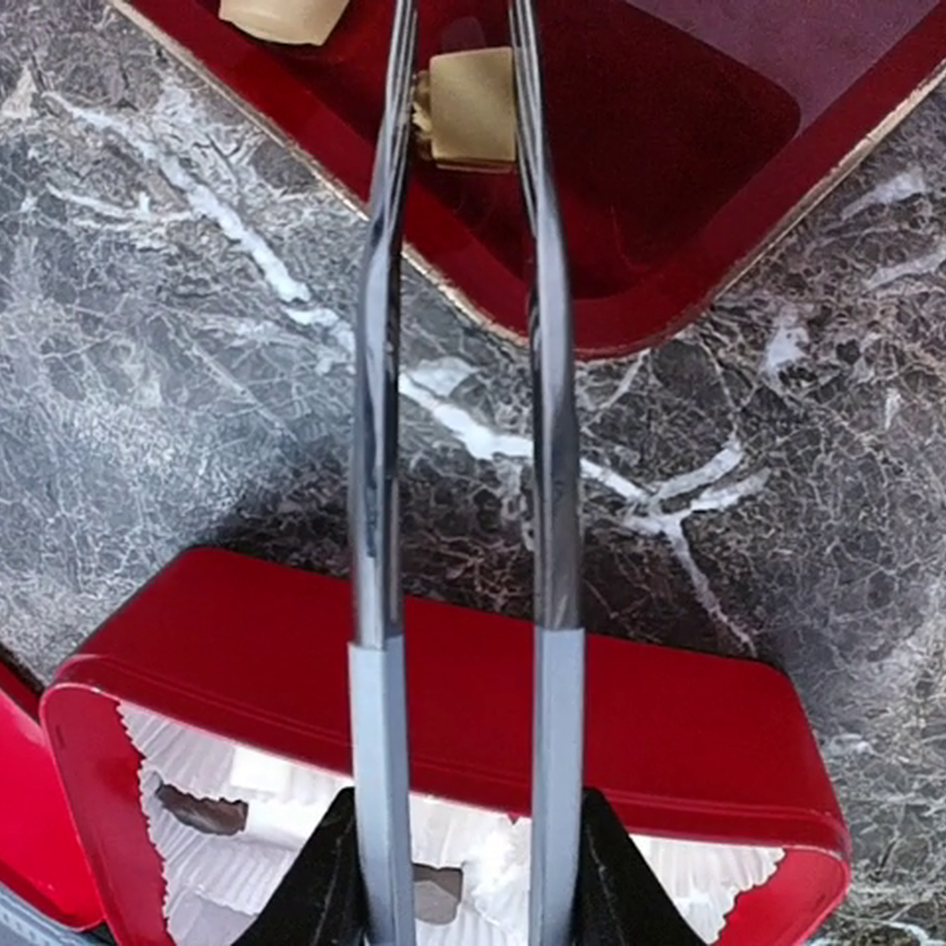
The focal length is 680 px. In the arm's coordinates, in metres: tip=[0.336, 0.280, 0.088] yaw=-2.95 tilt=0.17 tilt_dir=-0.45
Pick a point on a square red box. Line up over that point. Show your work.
Square red box: at (446, 690)
Going straight down, the gripper lands at: (510, 588)
Gap right in the image ~ -0.011 m
Gap up in the image ~ -0.008 m
Image right, in the arm's axes = (cos(yaw), sin(yaw)) = (cos(-2.95), sin(-2.95)) = (-0.982, -0.190)
Image up, in the arm's axes = (-sin(yaw), cos(yaw)) = (0.190, -0.982)
Move = gap right * image right + gap up * image up = -0.011 * (-0.982, -0.190) + (-0.008) * (0.190, -0.982) = (0.009, 0.010) m
Goal = tip + move = (0.336, 0.280) + (0.009, 0.010) = (0.345, 0.290) m
Distance to move = sqrt(0.009**2 + 0.010**2) = 0.013 m
Lined up before the move (within 0.02 m)? 0.013 < 0.02, so yes
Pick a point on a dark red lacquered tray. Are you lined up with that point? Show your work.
Dark red lacquered tray: at (682, 119)
Going straight down, the gripper lands at: (510, 588)
Gap right in the image ~ 0.034 m
Gap up in the image ~ 0.106 m
Image right, in the arm's axes = (cos(yaw), sin(yaw)) = (cos(-2.95), sin(-2.95)) = (-0.982, -0.190)
Image up, in the arm's axes = (-sin(yaw), cos(yaw)) = (0.190, -0.982)
Move = gap right * image right + gap up * image up = 0.034 * (-0.982, -0.190) + 0.106 * (0.190, -0.982) = (-0.013, -0.111) m
Goal = tip + move = (0.336, 0.280) + (-0.013, -0.111) = (0.323, 0.169) m
Distance to move = sqrt((-0.013)**2 + (-0.111)**2) = 0.112 m
Lined up (within 0.02 m)? 0.112 >= 0.02, so no
